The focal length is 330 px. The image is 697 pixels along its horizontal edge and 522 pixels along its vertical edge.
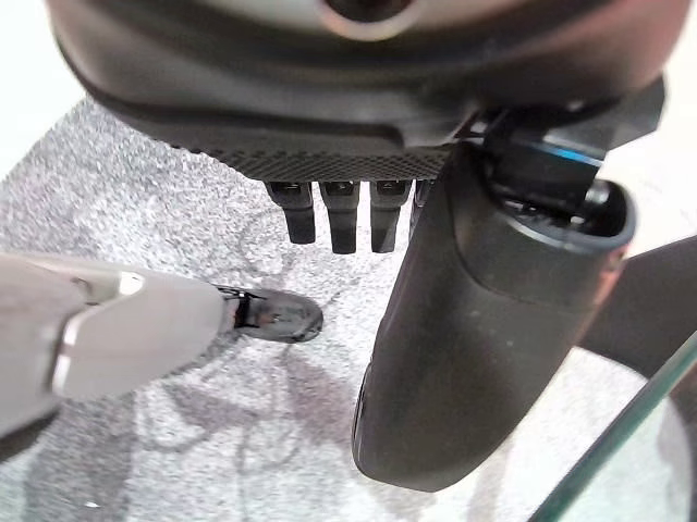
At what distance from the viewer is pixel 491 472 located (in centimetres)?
49.9

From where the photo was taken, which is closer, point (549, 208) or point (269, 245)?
point (549, 208)

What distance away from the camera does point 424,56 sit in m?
0.044

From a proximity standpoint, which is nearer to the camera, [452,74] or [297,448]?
[452,74]

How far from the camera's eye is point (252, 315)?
42.0 cm

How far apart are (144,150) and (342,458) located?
50.6 centimetres

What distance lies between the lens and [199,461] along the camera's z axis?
416 mm

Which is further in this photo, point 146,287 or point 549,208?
point 146,287

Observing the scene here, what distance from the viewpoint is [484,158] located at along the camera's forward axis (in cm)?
5.6

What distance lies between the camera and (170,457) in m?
0.410

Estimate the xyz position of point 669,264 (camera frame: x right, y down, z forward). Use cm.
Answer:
(26.8, -1.0, 29.1)

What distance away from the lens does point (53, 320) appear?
10.9cm

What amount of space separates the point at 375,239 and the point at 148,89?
14.9cm

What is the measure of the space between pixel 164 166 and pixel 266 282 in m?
0.213

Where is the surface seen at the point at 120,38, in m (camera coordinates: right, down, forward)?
(-0.031, -0.030, 0.042)

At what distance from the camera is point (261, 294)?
0.441 m

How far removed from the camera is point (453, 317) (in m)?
0.058

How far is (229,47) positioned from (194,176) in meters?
0.492

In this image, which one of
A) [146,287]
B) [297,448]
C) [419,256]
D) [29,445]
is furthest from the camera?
[297,448]

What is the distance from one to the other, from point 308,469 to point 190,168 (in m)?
0.446

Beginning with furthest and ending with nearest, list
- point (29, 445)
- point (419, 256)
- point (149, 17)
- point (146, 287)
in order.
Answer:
1. point (146, 287)
2. point (29, 445)
3. point (419, 256)
4. point (149, 17)

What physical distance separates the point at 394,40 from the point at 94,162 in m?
0.558

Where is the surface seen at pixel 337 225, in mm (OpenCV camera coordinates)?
(-15, -28, 182)
